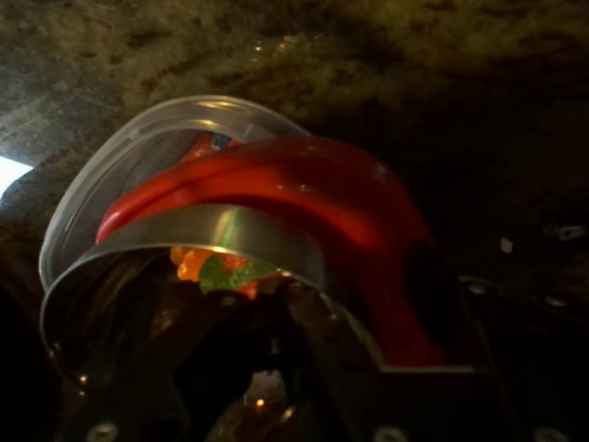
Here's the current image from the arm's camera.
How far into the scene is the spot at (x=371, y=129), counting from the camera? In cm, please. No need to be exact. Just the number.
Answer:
26
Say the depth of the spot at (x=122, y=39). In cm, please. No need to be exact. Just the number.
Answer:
25
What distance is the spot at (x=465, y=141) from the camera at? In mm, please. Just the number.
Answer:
262
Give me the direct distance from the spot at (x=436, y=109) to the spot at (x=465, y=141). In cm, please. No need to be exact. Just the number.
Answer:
3
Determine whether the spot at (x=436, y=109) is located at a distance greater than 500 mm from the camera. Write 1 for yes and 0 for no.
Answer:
0
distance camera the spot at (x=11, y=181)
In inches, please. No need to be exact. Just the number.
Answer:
12
